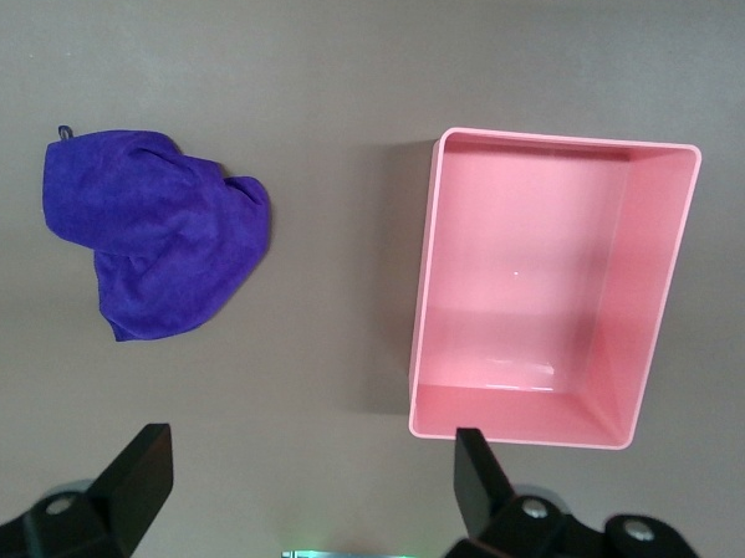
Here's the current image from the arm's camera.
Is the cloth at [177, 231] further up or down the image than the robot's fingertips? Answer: up
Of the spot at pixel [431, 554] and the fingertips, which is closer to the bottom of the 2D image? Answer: the spot at pixel [431, 554]
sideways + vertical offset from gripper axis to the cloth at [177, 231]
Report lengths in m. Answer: left by 0.185 metres and up by 0.048 metres
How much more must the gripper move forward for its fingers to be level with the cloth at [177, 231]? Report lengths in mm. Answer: 402 millimetres
